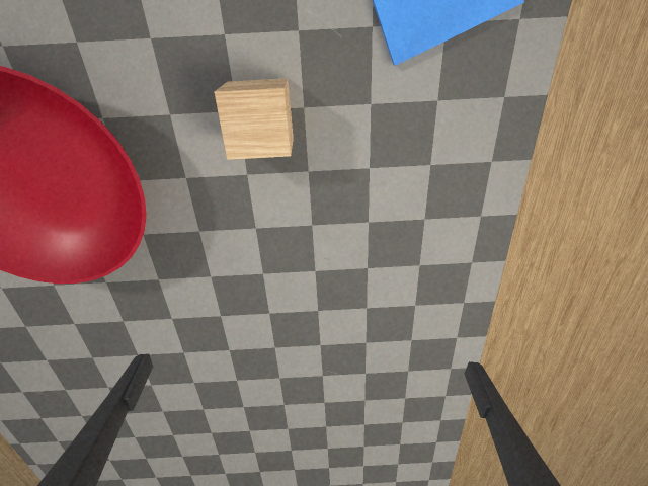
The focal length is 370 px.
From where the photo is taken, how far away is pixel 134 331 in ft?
1.273

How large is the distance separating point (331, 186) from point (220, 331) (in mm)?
199

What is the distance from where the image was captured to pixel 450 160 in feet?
0.990

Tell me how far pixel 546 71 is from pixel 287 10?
189 millimetres

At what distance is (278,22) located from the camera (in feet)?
0.814

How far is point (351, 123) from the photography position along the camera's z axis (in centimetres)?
28.4

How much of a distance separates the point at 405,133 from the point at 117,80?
21.3 centimetres

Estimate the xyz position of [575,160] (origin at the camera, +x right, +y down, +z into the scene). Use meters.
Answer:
(0.815, -0.267, 1.203)

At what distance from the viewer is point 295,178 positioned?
306mm

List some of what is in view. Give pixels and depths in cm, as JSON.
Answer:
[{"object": "block", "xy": [255, 118], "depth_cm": 23.8}, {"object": "bowl", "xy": [62, 187], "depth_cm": 29.9}]

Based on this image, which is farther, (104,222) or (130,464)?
(130,464)

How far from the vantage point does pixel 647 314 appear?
156.9 cm

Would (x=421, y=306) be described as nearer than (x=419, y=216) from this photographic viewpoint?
No

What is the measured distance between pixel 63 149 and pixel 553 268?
1.584 m

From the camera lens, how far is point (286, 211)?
321 millimetres

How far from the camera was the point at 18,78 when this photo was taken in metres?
0.232

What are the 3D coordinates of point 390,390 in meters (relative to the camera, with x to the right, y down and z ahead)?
(0.080, 0.179, 0.450)

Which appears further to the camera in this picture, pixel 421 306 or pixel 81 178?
pixel 421 306
